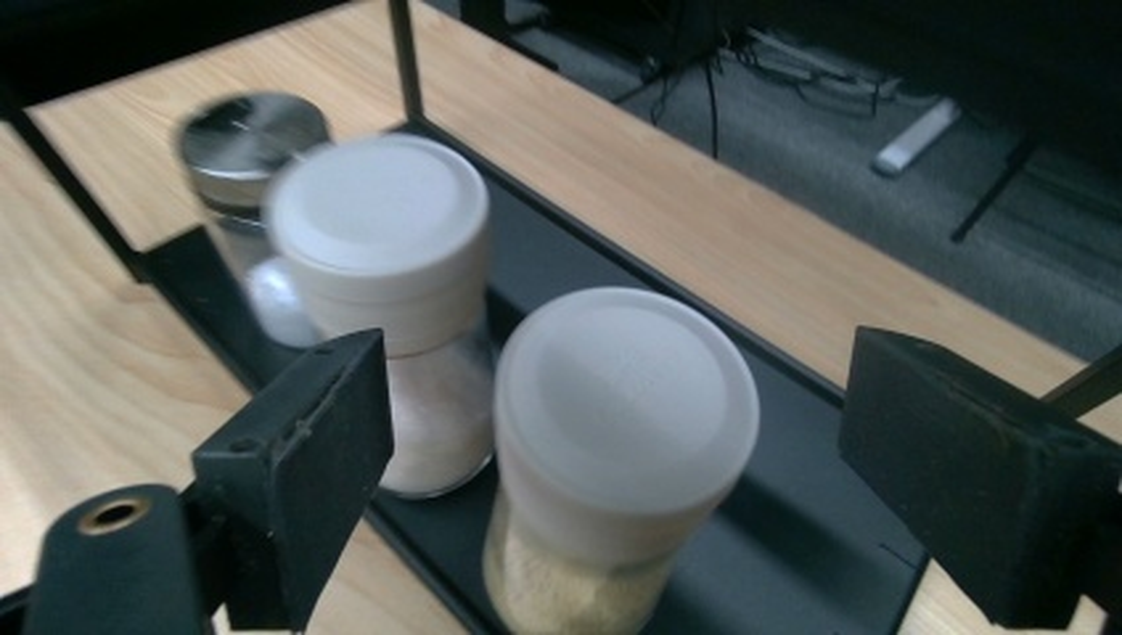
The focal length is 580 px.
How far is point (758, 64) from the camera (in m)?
2.038
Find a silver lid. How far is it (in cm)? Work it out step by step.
Pixel: (255, 128)
Opposite edges: (198, 194), (290, 95)
Span in the image = sqrt((290 - 198)^2 + (194 - 95)^2) = 135 px
True span ≈ 5.0 cm
Depth = focal length * true span / span in the image = 580 * 5.0 / 135 = 21.5 cm
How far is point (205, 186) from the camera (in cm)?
19.4
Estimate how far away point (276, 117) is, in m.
0.206
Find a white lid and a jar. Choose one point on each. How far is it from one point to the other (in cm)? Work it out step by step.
White lid: at (377, 205), depth ≈ 13.9 cm
Jar: at (625, 384), depth ≈ 11.3 cm
Gap across the image ≈ 7.0 cm
Depth gap = 13.9 - 11.3 = 2.6 cm
Straight-line distance = sqrt(gap across the image^2 + depth gap^2) = sqrt(7.0^2 + 2.6^2) = 7.5 cm
